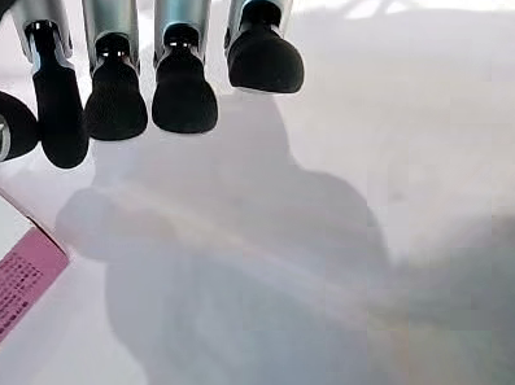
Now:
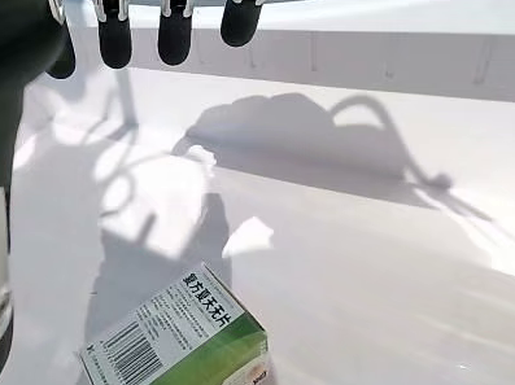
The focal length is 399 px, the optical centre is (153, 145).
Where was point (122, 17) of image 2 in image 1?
moved
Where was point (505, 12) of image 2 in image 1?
out of view
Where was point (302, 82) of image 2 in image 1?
out of view
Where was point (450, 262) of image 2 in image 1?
out of view
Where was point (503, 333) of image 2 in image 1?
out of view
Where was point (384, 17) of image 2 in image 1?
out of view
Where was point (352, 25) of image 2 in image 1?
out of view
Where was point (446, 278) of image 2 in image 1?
out of view
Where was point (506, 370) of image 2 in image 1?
out of view
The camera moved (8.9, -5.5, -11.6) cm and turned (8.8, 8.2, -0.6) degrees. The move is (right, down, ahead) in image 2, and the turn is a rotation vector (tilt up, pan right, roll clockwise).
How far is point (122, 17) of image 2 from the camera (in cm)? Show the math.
In image 1: it moved, so can't triangulate
Estimated depth: about 13.1 cm
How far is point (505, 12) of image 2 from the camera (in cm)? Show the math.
In image 1: out of view, so can't triangulate
Estimated depth: about 13.4 cm
